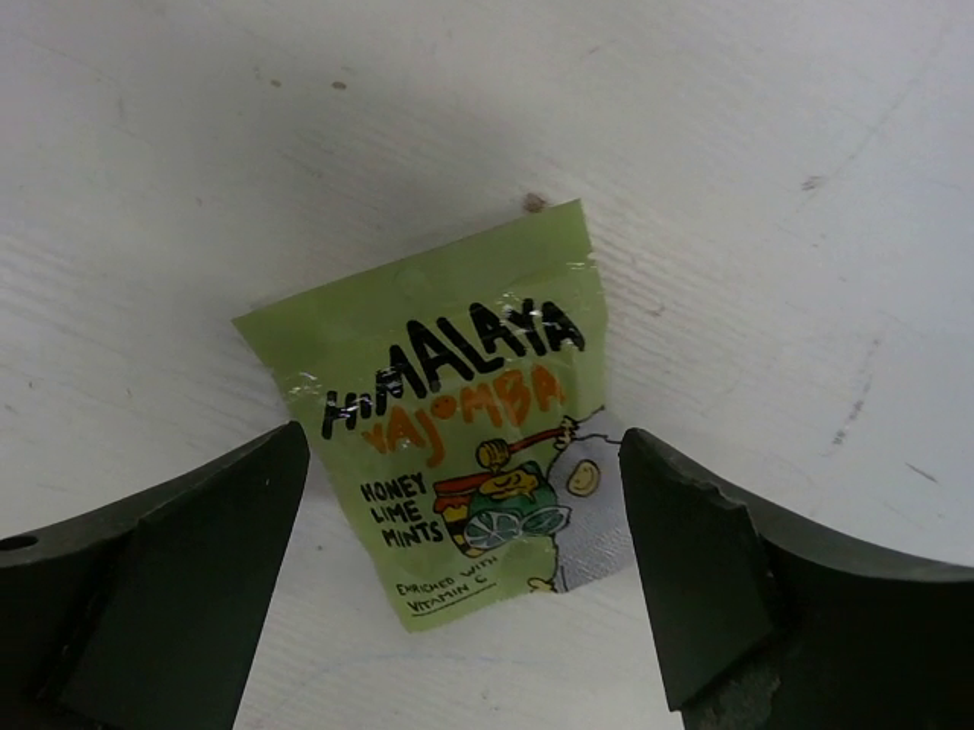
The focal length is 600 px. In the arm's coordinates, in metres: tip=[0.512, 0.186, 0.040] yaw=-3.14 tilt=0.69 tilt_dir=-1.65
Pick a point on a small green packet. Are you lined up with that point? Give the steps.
Small green packet: pixel (437, 373)
Going straight down, the gripper lands at: (461, 432)
Gap right in the image ≈ -0.007 m
Gap up in the image ≈ 0.016 m
Image right, in the arm's axes = (cos(yaw), sin(yaw)) = (cos(-3.14), sin(-3.14)) = (-1.000, -0.002)
Image up, in the arm's axes = (-sin(yaw), cos(yaw)) = (0.002, -1.000)
Move = gap right · image right + gap up · image up = -0.007 · (-1.000, -0.002) + 0.016 · (0.002, -1.000) = (0.007, -0.016) m
Goal = tip + move = (0.512, 0.186) + (0.007, -0.016) = (0.519, 0.170) m
Length of the move = √(0.007² + (-0.016)²) = 0.017 m
Lined up (within 0.02 m)? 0.017 < 0.02, so yes
